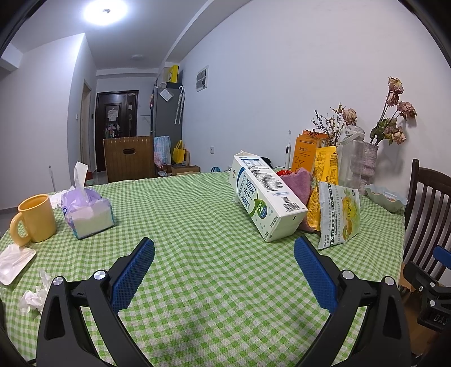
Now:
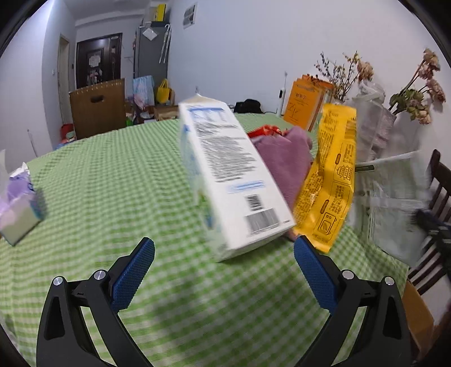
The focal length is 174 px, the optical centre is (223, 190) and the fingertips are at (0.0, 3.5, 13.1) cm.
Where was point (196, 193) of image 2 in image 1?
[253, 202]
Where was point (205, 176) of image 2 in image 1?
[259, 189]
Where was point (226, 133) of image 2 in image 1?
[264, 171]
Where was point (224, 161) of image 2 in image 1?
[267, 183]
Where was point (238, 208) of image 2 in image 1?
[279, 201]
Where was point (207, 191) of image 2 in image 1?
[261, 197]
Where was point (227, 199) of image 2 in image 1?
[273, 198]
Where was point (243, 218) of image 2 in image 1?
[282, 205]
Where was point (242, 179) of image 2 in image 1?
[278, 191]
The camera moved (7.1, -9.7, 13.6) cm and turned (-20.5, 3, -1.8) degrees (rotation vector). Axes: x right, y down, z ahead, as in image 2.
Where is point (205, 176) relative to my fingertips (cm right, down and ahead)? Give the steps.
Match in image 1: (259, 189)
Lens distortion: small
Corrected for the turn = (259, 189) rotated by (20.5, -3, 1.8) degrees = (253, 125)
Parallax in y = 125 - 176 = -51 px
Pixels from centre = 125 - 190 = -65 px
Depth = (focal length * move down - pixels from centre * move ahead) / parallax = (174 * (-9.7) - (-65) * 13.6) / (-51) = (-1687.8 - (-884)) / (-51) = -803.8 / (-51) = 15.8 cm
Right of the camera = (x - centre x) * depth / focal length = (205 - 223) * 15.8 / 174 = -1.6 cm
Down from the camera = (y - centre y) * depth / focal length = (176 - 190) * 15.8 / 174 = -1.3 cm
Offset = (right, down, depth) - fingertips = (-1.6, -1.3, 15.8) - (0.0, 3.5, 13.1) = (-1.6, -4.8, 2.7) cm
Between the fingers? no
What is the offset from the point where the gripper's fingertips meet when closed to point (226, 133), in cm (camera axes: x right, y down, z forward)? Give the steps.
Match in image 1: (264, 171)
Lens distortion: too large to triangulate
Depth by eye ~ 19.8 cm
Right of the camera ~ 0.3 cm
Down from the camera ~ -6.7 cm
Offset = (right, down, depth) - fingertips = (0.3, -6.7, 19.8) - (0.0, 3.5, 13.1) = (0.3, -10.2, 6.7) cm
Between the fingers? no
